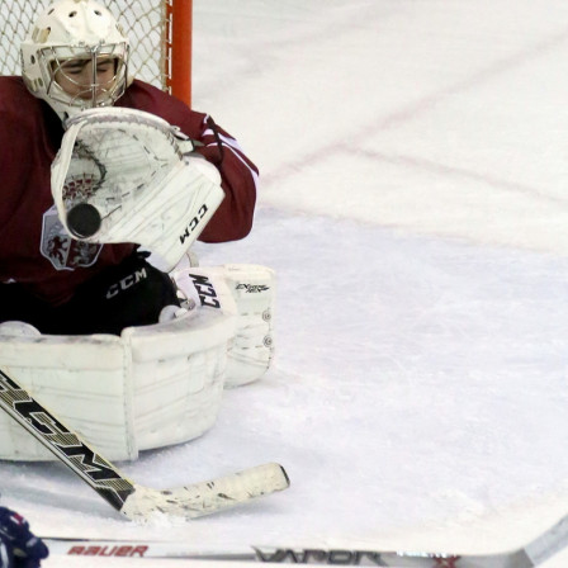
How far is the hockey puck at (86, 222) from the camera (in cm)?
1925.3
